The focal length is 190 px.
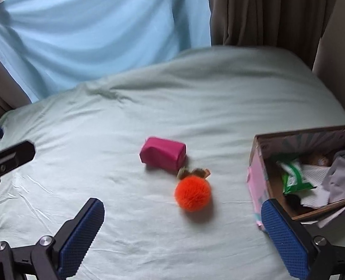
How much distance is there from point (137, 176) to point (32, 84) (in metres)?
1.007

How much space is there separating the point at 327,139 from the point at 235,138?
0.223 metres

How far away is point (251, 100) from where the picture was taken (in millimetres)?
485

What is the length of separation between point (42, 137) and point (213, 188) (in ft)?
2.016

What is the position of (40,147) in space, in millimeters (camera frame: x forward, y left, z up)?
(547, 475, -21)

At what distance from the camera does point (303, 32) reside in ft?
1.929

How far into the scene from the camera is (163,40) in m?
0.828

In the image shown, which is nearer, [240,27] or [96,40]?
[240,27]

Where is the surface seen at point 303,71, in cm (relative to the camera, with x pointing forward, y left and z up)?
(51.5, -46.2, 25.2)

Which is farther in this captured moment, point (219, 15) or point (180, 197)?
point (219, 15)

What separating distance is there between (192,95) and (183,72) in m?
0.098

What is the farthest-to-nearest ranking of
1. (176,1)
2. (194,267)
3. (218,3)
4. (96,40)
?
(96,40) > (176,1) > (218,3) > (194,267)

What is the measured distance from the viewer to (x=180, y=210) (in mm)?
355

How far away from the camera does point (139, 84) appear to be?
1.941 ft

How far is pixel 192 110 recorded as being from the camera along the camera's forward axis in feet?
1.662

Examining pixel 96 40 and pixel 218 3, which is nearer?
pixel 218 3

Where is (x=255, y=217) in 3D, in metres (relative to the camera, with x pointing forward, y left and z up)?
(0.312, -0.159, -0.149)

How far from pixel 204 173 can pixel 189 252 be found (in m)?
0.158

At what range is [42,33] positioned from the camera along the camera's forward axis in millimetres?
663

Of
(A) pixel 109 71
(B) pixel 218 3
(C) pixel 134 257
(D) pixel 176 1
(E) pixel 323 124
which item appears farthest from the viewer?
(A) pixel 109 71

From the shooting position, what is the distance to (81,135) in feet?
1.751

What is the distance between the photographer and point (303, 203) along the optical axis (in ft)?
0.884

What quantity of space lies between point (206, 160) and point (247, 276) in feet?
0.848
